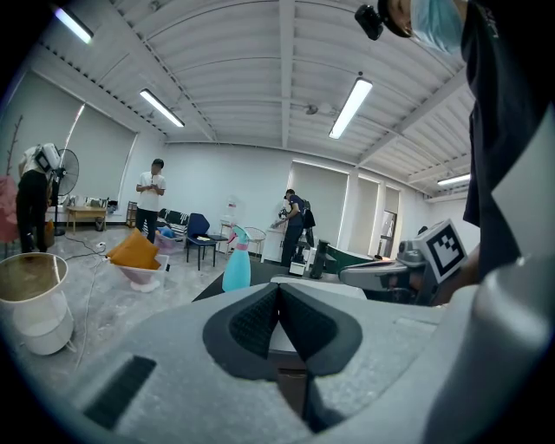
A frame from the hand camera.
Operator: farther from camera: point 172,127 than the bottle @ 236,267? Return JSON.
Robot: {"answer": true}
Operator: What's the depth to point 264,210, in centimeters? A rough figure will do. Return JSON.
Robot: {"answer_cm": 320}
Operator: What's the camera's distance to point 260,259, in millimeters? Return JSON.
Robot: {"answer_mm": 2926}
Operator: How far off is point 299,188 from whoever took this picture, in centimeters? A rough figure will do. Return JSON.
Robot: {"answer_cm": 330}
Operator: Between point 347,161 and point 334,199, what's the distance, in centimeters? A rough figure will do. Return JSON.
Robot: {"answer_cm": 106}
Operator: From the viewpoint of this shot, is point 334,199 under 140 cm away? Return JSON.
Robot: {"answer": false}
